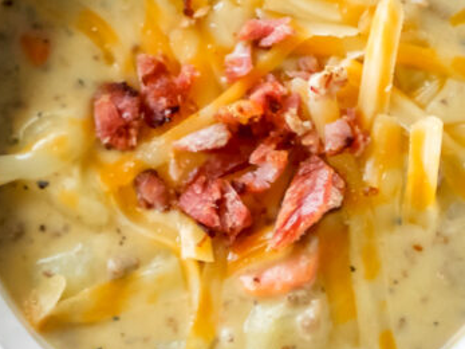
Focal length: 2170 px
point (224, 310) camera depth = 15.4 inches
sensor-to-bacon bit at (307, 200) distance = 15.2 inches
real distance point (224, 310) to the bacon bit at (307, 200) = 1.0 inches
camera depth of point (146, 326) = 15.5 inches
point (312, 91) camera range = 15.4 inches
estimated depth of point (424, 106) = 15.5 inches
